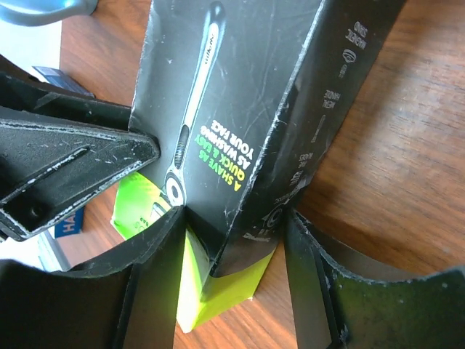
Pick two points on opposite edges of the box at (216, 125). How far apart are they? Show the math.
Real size ≈ 10.6 cm
Edges: (136, 84), (312, 176)
Size in the image = √((312 − 136)² + (176 − 84)²) = 199 px
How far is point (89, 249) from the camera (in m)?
0.373
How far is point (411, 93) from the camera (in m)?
0.114
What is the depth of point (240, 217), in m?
0.117
